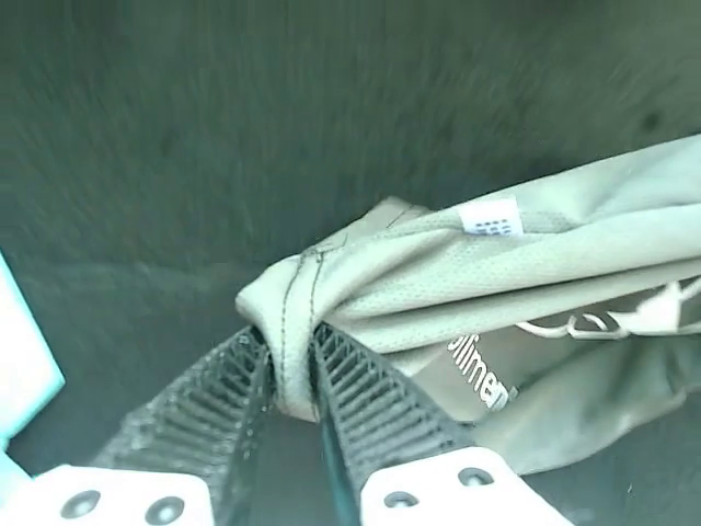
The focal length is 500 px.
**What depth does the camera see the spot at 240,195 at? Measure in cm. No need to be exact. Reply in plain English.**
The spot at 240,195 lies at roughly 24 cm from the camera.

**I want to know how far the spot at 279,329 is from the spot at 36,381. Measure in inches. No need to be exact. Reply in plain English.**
The estimated distance from the spot at 36,381 to the spot at 279,329 is 8 in.

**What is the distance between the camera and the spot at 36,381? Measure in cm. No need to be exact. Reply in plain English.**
From where the picture was taken, the spot at 36,381 is about 25 cm away.

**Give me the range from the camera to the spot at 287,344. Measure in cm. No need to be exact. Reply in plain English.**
The spot at 287,344 has a depth from the camera of 12 cm.

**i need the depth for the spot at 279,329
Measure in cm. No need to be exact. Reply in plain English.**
Measured from the camera, the spot at 279,329 is 12 cm away.

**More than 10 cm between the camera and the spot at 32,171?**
Yep.

